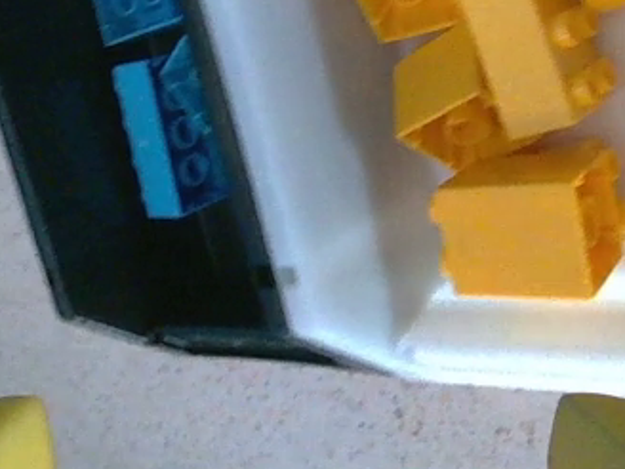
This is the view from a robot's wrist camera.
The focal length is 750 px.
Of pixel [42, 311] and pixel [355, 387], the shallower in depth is pixel [355, 387].
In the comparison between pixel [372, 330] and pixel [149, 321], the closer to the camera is pixel [372, 330].
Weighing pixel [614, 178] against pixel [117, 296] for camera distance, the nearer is pixel [614, 178].
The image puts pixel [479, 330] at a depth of 0.235 m.
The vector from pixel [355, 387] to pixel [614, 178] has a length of 0.152 m.
